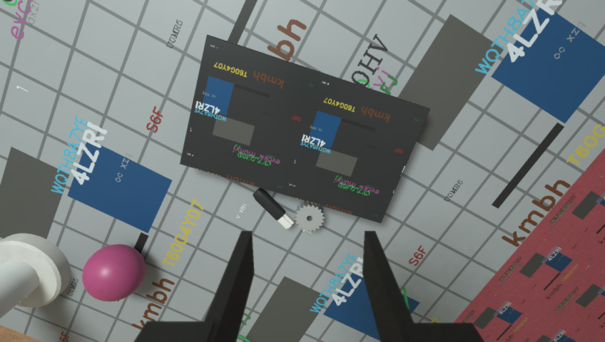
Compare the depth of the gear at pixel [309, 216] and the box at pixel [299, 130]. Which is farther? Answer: gear
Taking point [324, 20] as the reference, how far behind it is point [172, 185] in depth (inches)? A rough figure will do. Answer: 2
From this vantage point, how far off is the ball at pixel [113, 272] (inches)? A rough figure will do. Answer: 13
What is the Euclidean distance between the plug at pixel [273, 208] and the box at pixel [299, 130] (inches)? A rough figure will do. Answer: 4
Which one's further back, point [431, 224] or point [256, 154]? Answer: point [431, 224]
